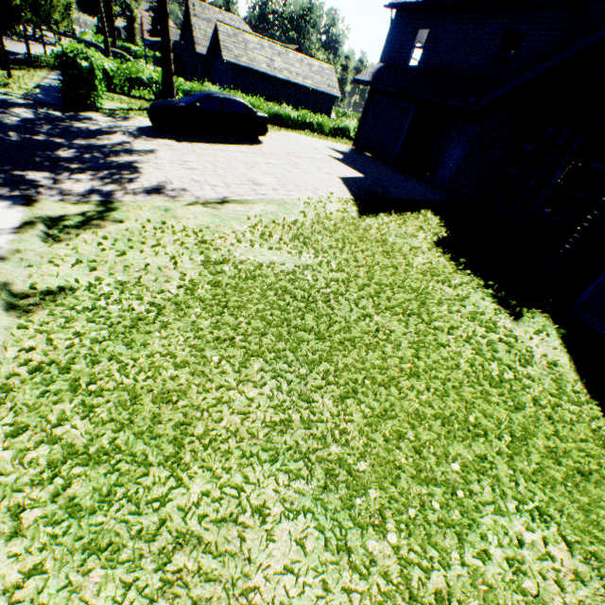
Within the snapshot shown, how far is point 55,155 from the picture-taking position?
837 centimetres

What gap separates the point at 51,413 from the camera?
300cm

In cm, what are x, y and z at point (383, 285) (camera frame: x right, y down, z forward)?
(159, -33, 595)

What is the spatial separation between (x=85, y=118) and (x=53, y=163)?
607cm

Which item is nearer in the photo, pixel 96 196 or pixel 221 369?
pixel 221 369

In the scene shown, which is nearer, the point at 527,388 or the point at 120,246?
the point at 527,388

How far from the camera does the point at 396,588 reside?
246cm

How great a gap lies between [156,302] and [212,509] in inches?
119

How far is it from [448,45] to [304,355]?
17.2m

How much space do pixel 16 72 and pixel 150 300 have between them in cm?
2098

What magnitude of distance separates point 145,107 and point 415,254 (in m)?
18.5

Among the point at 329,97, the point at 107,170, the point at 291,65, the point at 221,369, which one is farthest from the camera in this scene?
the point at 329,97

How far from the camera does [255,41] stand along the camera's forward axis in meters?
25.4

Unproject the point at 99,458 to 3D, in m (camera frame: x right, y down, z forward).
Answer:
(-1.87, 1.44, 2.79)

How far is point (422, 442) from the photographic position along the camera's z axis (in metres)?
3.45

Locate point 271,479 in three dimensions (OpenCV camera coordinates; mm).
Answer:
(-304, 1756, 2996)

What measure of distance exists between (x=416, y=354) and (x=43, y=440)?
174 inches

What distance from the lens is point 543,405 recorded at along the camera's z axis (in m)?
4.20

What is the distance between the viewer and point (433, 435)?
359 centimetres

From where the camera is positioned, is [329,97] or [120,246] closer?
[120,246]

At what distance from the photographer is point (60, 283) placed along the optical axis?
176 inches

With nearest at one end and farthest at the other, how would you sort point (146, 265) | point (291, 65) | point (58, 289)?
point (58, 289) < point (146, 265) < point (291, 65)

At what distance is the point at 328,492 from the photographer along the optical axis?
289 cm
